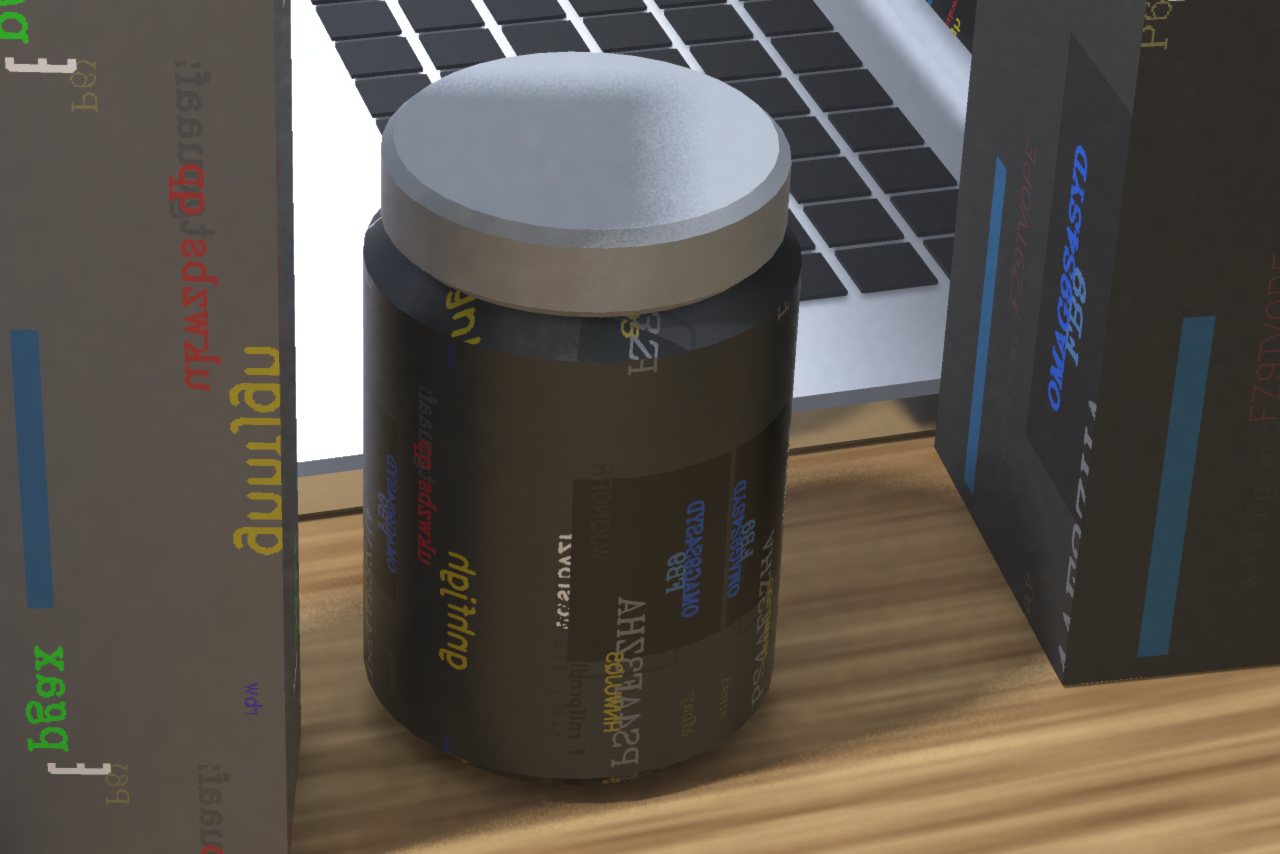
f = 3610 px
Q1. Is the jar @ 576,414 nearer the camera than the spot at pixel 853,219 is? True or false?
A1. True.

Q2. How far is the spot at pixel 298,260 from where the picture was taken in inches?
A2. 28.1

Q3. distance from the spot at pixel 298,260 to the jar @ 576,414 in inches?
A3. 7.0

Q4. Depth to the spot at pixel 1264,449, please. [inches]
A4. 23.8

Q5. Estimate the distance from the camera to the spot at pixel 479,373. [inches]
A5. 21.6

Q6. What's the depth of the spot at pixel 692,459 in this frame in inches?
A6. 22.0

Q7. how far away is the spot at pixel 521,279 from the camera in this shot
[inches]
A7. 21.3

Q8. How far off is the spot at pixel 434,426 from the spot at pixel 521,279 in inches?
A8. 1.3

